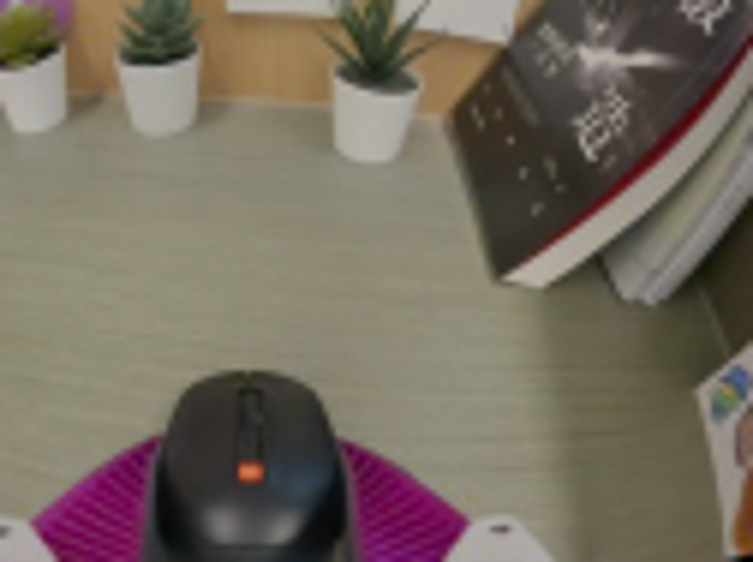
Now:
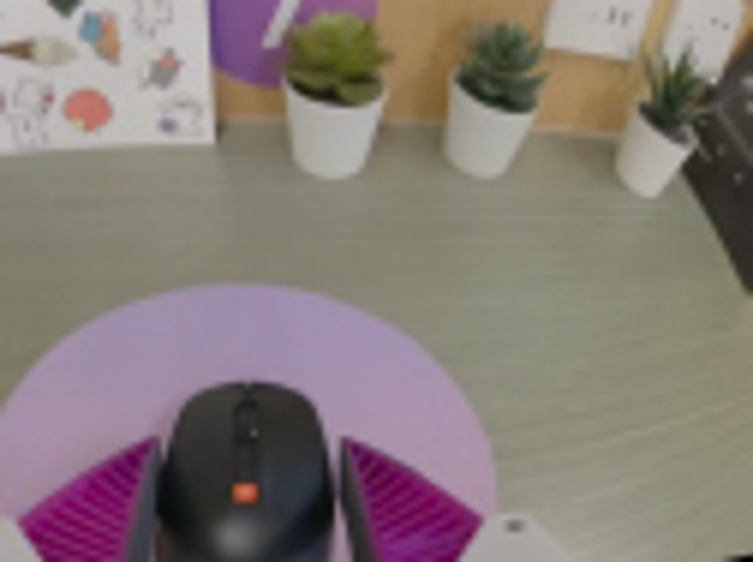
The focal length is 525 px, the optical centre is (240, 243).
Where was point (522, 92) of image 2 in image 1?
[166, 47]
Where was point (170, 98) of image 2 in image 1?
out of view
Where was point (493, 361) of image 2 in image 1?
[39, 263]
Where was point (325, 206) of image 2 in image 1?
[7, 150]
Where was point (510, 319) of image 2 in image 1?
[80, 236]
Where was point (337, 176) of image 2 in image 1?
[31, 131]
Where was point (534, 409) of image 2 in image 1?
[48, 306]
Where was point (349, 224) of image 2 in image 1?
[13, 161]
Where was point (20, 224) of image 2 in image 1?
out of view
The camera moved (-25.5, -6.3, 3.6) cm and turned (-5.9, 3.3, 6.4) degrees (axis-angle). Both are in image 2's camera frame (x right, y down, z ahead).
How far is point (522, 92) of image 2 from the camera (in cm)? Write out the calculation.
Same point in image 1: (166, 47)
Lens distortion: too large to triangulate
Depth by eye: about 27.8 cm
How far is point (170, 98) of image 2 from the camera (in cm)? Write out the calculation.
Same point in image 1: out of view, so can't triangulate
Depth by eye: about 32.9 cm
